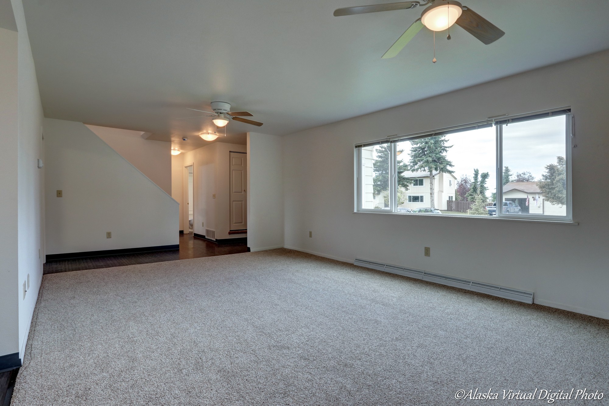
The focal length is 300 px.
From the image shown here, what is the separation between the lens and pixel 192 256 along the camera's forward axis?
5.70 metres

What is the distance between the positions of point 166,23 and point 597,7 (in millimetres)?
3145

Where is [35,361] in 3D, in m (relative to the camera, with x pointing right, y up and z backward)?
(-1.81, -1.07, -2.02)

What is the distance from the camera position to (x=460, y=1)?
2.13 meters

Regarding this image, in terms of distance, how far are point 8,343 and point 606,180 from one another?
4.87m

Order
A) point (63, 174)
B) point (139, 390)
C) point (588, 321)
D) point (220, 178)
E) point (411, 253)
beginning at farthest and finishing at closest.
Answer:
point (220, 178) → point (63, 174) → point (411, 253) → point (588, 321) → point (139, 390)

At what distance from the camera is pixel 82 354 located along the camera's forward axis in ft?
6.95

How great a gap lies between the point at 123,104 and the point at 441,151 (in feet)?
14.8

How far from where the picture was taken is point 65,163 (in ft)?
17.3

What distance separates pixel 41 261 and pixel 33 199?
1.59 metres

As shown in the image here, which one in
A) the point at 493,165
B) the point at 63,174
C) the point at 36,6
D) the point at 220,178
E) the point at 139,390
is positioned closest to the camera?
the point at 139,390

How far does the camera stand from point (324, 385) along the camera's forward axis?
1758 mm

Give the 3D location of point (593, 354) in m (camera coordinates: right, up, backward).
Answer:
(2.03, -1.07, -2.11)

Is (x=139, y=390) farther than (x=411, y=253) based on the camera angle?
No

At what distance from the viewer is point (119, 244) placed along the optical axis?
5855mm

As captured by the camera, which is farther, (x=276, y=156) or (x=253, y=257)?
(x=276, y=156)

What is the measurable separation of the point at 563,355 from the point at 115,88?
505 centimetres

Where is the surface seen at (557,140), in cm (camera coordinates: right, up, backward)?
(257, 63, -304)

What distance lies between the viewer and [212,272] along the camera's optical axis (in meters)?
4.43

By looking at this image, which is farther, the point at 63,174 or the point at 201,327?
the point at 63,174

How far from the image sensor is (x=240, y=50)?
275 cm

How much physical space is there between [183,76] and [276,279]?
272 cm

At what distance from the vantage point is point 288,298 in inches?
130
